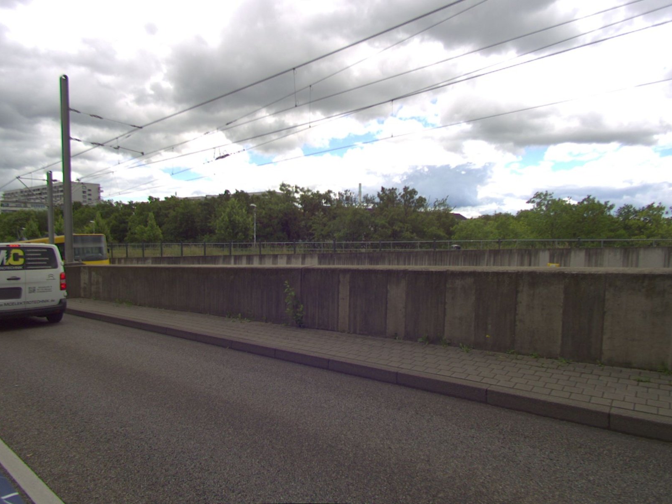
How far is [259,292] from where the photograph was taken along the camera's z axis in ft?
26.1

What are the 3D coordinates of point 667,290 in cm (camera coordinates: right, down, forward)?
(336, 38, 450)

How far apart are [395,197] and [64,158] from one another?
53.6 meters

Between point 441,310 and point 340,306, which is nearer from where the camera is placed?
point 441,310

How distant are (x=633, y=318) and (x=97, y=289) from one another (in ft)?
42.2

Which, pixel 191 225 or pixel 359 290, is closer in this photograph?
pixel 359 290

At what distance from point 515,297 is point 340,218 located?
55.9 meters

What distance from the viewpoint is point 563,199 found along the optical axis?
37.1 meters

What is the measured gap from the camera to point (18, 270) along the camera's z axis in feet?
24.9

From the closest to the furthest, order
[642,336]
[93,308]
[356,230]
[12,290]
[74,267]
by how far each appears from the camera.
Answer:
[642,336] < [12,290] < [74,267] < [93,308] < [356,230]

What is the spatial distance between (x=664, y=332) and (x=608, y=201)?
35297 mm

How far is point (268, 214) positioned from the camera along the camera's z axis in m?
58.8

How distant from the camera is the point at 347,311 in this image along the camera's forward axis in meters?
6.80

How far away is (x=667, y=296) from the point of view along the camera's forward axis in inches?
177

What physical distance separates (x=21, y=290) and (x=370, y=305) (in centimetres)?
664

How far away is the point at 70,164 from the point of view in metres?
13.5

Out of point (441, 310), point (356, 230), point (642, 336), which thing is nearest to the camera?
point (642, 336)

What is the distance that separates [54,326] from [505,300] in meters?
9.24

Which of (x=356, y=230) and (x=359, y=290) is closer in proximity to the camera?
(x=359, y=290)

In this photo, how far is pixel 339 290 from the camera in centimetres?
685

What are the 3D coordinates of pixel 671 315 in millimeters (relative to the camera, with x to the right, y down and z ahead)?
(3376, 619, 4469)

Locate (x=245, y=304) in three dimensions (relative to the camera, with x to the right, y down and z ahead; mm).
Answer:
(-1807, 1019, 8254)

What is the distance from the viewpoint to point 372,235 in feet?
176
